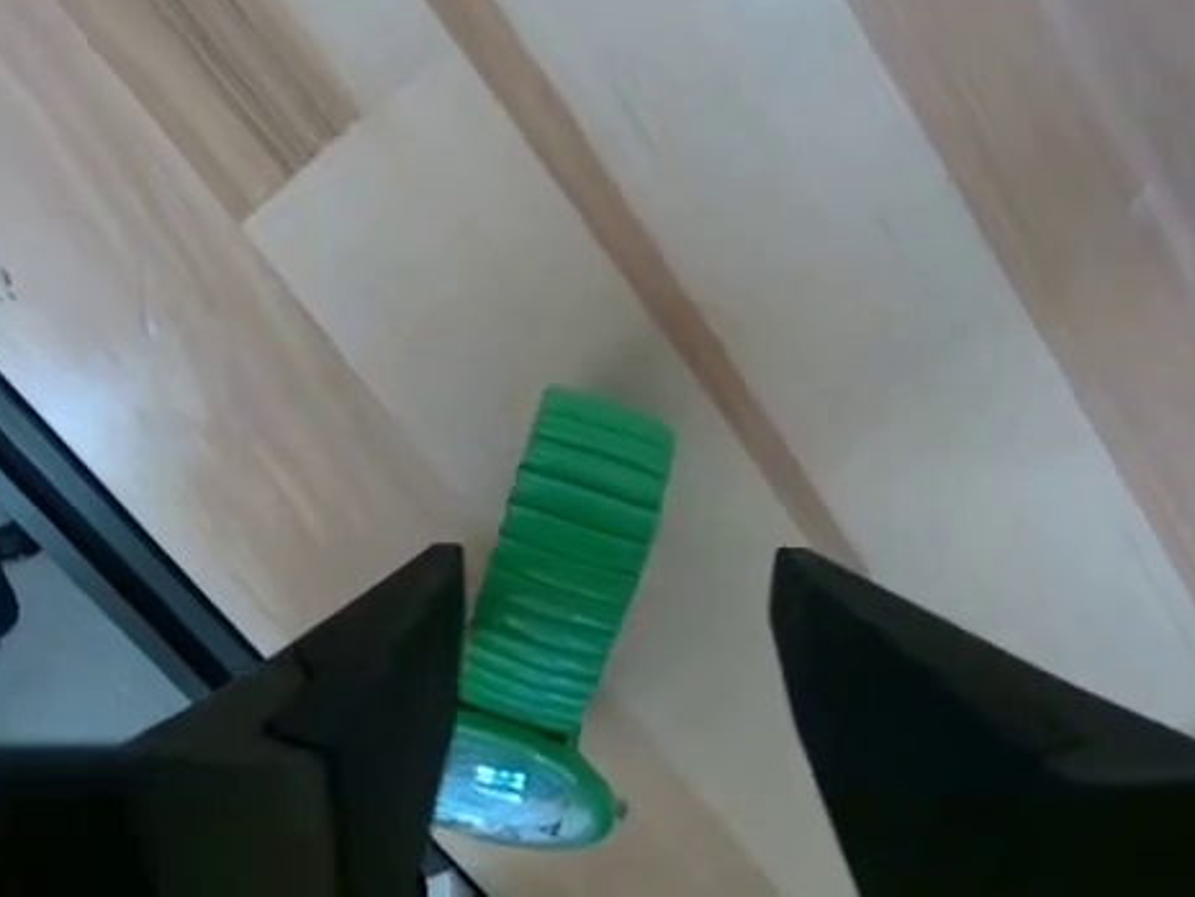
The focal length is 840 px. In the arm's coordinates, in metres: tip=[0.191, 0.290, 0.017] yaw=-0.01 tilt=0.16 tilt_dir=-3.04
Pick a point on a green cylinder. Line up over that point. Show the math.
Green cylinder: at (566, 589)
Spot straight below the gripper: (623, 579)
Gap right in the picture ≈ -0.007 m
Gap up in the picture ≈ -0.002 m
Picture right, in the arm's axes = (cos(yaw), sin(yaw)) = (cos(-0.01), sin(-0.01)) = (1.000, -0.010)
Picture up, in the arm's axes = (-sin(yaw), cos(yaw)) = (0.010, 1.000)
Move = gap right · picture right + gap up · picture up = -0.007 · (1.000, -0.010) + (-0.002) · (0.010, 1.000) = (-0.007, -0.002) m
Target = tip + move = (0.191, 0.290) + (-0.007, -0.002) = (0.184, 0.288) m
Length of the move = √((-0.007)² + (-0.002)²) = 0.007 m
Lined up to begin with (within 0.02 m)? 0.007 < 0.02, so yes
